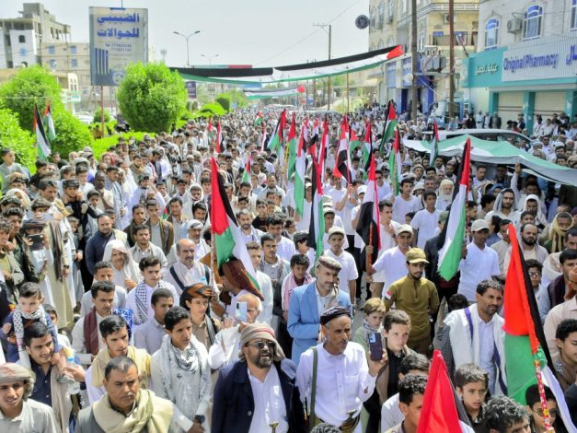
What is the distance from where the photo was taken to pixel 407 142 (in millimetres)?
15558

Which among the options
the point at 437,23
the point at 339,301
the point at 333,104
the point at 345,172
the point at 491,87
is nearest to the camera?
the point at 339,301

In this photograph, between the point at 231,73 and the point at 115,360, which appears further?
the point at 231,73

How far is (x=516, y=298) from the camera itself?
3.85 meters

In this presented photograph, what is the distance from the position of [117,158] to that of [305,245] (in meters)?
5.44

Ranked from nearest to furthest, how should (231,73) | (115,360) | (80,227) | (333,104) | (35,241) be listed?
(115,360), (35,241), (80,227), (231,73), (333,104)

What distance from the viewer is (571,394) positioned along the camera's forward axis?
381 centimetres

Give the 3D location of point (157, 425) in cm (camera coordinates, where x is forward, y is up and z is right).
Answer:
(335, -115, -72)

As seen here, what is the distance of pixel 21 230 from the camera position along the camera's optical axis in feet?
20.4

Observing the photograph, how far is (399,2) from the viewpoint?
5106 centimetres

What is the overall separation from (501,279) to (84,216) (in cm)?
509

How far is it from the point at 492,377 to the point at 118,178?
6.46 metres

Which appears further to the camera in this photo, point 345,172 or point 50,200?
point 345,172

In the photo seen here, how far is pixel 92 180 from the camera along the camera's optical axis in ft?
32.0

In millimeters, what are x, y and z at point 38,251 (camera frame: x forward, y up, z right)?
(6163, -362, -2556)

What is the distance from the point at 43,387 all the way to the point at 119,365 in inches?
41.5

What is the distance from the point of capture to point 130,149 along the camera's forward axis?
44.5ft

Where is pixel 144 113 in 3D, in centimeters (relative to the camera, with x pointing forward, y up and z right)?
(2419, 410, -574)

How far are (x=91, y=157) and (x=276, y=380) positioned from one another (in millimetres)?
8593

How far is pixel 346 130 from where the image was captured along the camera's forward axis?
1445 centimetres

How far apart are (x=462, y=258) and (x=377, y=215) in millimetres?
1281

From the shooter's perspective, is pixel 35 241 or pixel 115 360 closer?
pixel 115 360

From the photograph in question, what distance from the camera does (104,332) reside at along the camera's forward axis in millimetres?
3765
